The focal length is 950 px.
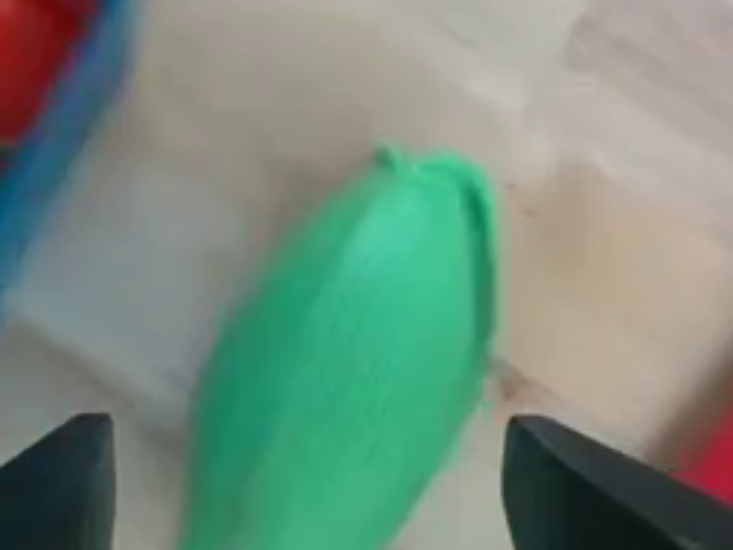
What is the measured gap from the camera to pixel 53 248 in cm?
20.5

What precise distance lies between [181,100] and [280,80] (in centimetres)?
2.3

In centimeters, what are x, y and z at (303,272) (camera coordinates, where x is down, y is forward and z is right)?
(-0.1, 18.2, -1.2)

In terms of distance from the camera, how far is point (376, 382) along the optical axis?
0.182 meters

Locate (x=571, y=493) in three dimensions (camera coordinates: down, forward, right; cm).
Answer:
(2.1, 9.3, 1.9)

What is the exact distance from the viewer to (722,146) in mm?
225

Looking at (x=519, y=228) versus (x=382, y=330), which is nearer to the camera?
(x=382, y=330)

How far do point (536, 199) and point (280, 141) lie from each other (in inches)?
2.34

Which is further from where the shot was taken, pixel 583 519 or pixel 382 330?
pixel 382 330

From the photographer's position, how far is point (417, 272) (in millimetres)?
188

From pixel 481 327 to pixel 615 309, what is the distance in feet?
0.135

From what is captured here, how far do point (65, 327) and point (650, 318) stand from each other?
0.132m

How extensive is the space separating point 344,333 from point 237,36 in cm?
7.5

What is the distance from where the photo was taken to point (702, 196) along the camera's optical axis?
0.738 feet

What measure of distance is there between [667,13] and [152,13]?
0.114m

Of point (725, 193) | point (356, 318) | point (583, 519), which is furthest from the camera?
point (725, 193)

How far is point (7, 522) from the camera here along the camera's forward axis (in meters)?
0.074

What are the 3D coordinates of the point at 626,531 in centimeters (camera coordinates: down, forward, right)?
(2.2, 8.4, 2.2)

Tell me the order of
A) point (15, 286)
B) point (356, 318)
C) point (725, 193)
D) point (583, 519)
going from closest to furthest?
point (583, 519) → point (356, 318) → point (15, 286) → point (725, 193)

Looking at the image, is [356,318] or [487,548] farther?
[487,548]

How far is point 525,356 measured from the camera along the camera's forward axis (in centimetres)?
22.4

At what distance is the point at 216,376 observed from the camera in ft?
0.626

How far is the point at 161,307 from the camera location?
0.209 metres
